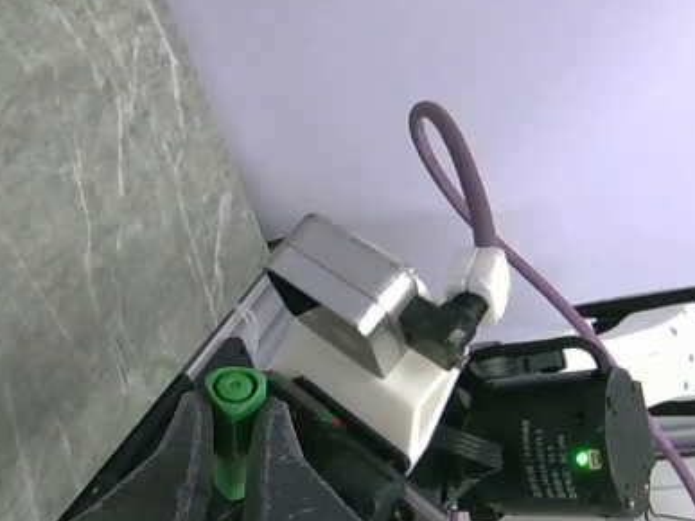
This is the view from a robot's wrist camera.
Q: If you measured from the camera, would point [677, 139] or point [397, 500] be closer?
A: Point [397, 500]
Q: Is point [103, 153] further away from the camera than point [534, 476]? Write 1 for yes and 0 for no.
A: 1
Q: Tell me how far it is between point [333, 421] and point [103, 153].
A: 14.0 in
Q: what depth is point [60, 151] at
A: 18.3 in
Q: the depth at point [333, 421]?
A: 8.8 in
